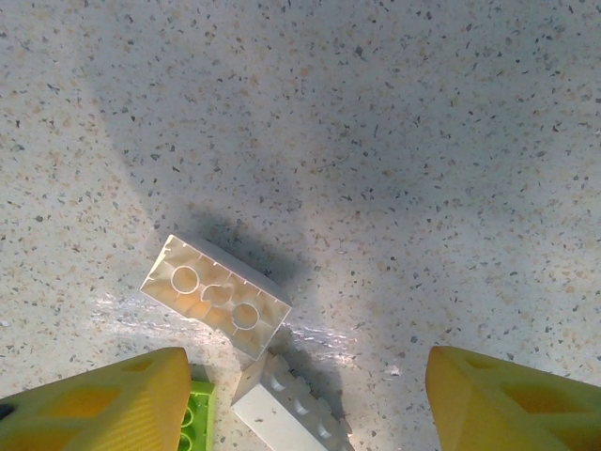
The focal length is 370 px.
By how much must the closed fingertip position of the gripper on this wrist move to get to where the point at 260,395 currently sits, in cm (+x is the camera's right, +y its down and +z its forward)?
(-2.0, 3.9, 7.0)

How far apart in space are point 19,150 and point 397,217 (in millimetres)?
194

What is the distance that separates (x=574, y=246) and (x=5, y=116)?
29.0 centimetres

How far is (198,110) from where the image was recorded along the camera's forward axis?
6.99 inches

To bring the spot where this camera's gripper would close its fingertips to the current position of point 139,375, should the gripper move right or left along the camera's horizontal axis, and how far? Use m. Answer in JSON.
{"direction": "left", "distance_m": 0.034}

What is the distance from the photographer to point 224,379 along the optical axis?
0.197 m

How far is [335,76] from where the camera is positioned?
0.566 ft

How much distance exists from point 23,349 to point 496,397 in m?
0.234

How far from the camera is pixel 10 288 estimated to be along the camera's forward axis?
195 millimetres

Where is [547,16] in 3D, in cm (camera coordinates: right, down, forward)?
(11.1, -9.6, 16.4)

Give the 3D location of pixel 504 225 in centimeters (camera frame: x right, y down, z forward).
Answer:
(9.9, -0.2, 17.8)

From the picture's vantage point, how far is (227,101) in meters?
0.176

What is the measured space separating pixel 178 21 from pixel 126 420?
0.569 ft

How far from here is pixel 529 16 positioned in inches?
6.49

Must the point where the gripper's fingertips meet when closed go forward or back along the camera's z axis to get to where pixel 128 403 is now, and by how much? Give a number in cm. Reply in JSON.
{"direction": "back", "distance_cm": 2.9}

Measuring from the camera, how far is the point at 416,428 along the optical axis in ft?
0.641

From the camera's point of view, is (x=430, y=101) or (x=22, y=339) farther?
(x=22, y=339)

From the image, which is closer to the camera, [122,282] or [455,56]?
[455,56]

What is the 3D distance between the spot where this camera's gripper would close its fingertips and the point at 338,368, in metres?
0.109

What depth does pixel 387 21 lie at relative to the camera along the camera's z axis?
16.8 centimetres

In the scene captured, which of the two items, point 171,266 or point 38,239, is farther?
point 38,239

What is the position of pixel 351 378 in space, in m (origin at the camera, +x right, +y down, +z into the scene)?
(0.026, 0.078, 0.193)

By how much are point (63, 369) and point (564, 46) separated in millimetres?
300

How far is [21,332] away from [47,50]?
148 mm

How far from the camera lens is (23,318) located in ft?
0.647
